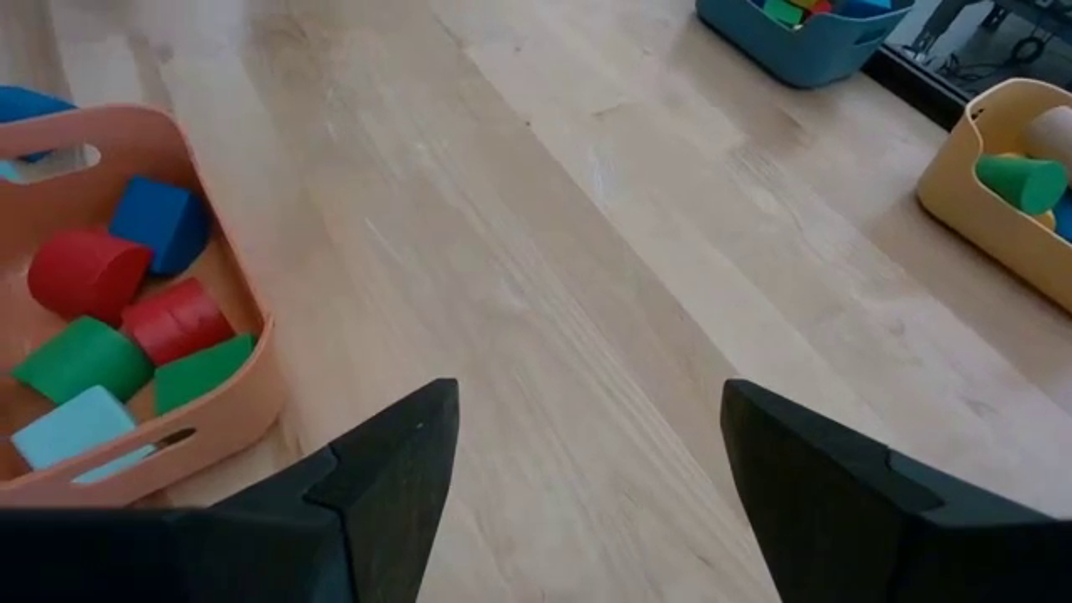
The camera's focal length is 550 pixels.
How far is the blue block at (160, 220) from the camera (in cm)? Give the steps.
True span ≈ 3.0 cm
Endpoints: (141, 241), (190, 191)
Span in pixels = sqrt((190 - 141)^2 + (241 - 191)^2) = 70 px
Depth = focal length * true span / span in pixels = 550 * 3.0 / 70 = 23.6 cm
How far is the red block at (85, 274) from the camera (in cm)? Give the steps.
True span ≈ 3.7 cm
Endpoints: (70, 317), (102, 231)
Span in pixels = sqrt((102 - 70)^2 + (317 - 231)^2) = 92 px
Depth = focal length * true span / span in pixels = 550 * 3.7 / 92 = 22.1 cm
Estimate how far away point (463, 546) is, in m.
0.200
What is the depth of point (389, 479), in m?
0.071
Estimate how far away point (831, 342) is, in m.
0.278
